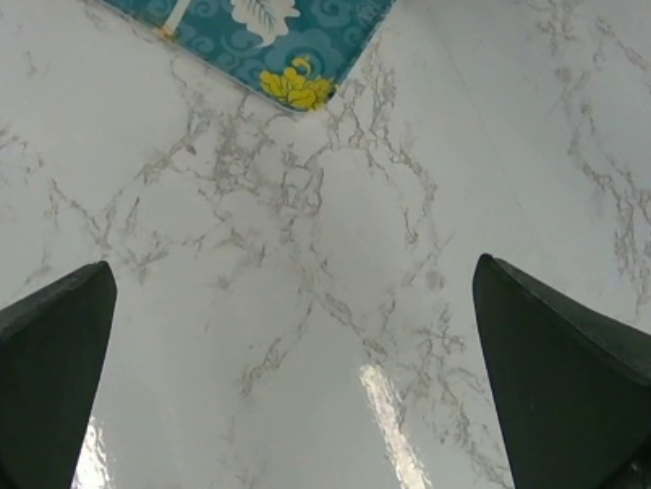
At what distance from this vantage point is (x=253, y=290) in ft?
1.26

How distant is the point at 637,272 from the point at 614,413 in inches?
15.57

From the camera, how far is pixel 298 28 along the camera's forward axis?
43.2 cm

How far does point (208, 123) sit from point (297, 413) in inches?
7.43

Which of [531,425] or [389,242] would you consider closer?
[531,425]

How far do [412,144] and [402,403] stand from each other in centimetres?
16.9

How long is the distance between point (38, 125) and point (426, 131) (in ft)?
0.84

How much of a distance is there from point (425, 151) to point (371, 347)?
13.8 centimetres

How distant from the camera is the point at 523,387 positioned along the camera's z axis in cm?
12.0

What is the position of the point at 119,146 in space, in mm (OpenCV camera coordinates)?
(-130, -62, 391)

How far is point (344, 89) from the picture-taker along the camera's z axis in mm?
431

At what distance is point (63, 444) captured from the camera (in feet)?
0.39

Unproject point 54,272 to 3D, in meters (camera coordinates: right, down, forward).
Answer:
(-0.159, 0.017, 0.364)

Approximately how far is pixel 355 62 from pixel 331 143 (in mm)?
59

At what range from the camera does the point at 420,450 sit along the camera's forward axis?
15.07 inches

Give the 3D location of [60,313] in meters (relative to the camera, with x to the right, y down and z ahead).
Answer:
(-0.049, 0.013, 0.116)

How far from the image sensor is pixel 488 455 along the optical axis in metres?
0.39

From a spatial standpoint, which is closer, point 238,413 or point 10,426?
point 10,426

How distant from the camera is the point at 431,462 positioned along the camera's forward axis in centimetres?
38.2

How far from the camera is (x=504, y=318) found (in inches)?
5.09

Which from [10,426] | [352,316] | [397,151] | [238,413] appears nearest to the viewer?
[10,426]

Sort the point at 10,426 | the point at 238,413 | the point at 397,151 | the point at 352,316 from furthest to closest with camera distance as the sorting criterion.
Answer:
the point at 397,151 → the point at 352,316 → the point at 238,413 → the point at 10,426

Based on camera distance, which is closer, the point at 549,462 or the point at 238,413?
the point at 549,462
